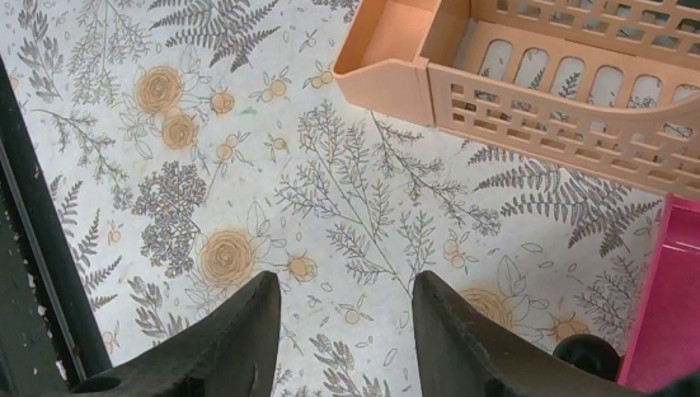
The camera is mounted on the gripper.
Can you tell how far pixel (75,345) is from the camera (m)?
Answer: 0.391 metres
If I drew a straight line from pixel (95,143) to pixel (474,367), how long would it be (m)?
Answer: 0.413 metres
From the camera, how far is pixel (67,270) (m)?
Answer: 0.406 metres
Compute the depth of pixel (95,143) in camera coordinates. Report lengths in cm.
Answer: 42.7 centimetres
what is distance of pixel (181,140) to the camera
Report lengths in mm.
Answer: 411 millimetres
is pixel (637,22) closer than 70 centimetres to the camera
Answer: yes
